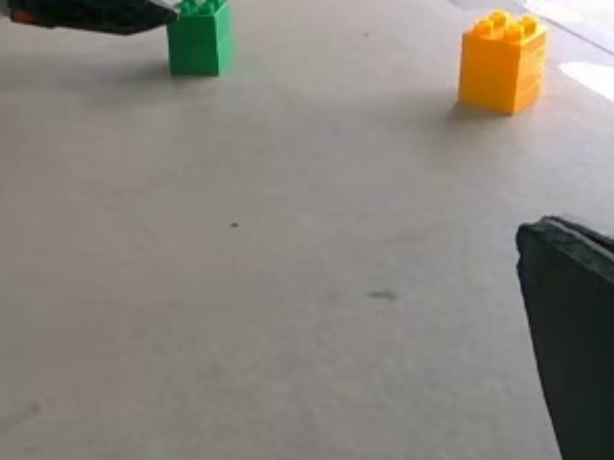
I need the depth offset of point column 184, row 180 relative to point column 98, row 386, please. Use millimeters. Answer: 113 mm.
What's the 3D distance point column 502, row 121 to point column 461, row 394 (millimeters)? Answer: 195 mm.
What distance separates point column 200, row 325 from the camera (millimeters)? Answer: 289 mm.
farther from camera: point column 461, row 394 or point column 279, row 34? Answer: Point column 279, row 34.
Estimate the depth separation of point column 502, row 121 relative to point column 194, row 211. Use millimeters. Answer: 70 mm.
